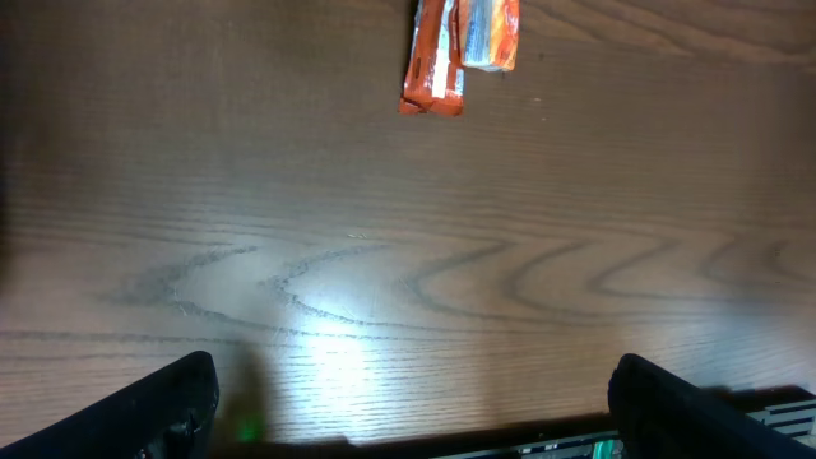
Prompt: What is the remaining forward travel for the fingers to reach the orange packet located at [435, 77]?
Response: Looks like 25.5 centimeters.

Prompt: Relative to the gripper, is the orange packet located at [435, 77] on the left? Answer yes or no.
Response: No.

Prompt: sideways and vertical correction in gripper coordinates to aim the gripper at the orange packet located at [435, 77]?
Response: Shift 1.8 centimeters right and 3.9 centimeters up.

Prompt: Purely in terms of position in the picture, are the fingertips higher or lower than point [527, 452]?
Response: The fingertips are higher in the picture.

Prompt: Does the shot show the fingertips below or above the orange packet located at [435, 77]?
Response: In the shot, the fingertips are below the orange packet located at [435, 77].

